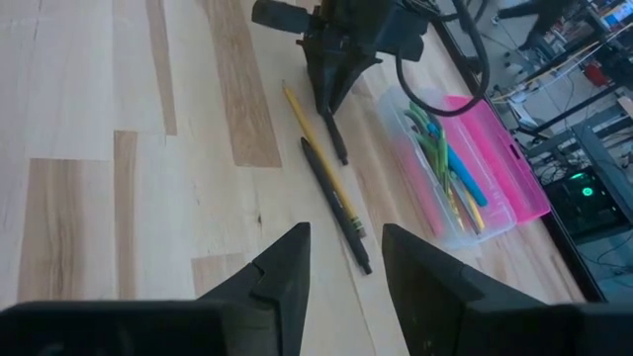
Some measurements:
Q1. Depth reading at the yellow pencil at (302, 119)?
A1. approximately 13.4 in

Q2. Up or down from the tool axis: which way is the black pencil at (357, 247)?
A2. down

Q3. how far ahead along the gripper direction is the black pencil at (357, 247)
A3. approximately 6.3 in

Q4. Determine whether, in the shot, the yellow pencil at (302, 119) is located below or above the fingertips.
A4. above

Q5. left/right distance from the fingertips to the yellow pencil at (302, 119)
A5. 1.1 in left

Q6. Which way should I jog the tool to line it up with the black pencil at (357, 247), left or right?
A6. right

